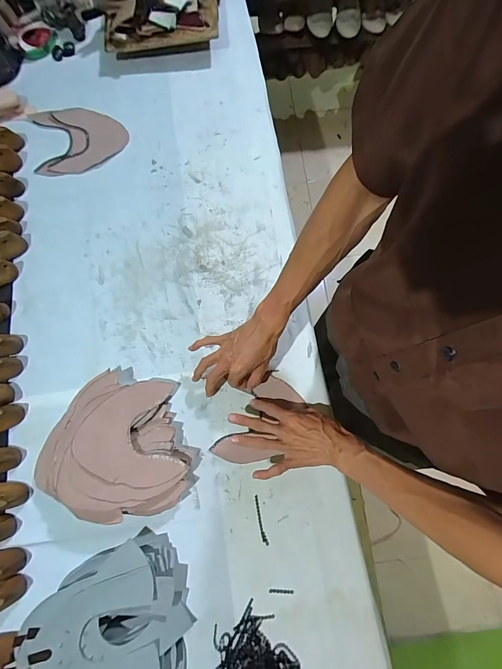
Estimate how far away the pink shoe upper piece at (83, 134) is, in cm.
73.0
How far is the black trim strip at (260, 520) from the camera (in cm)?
54.8
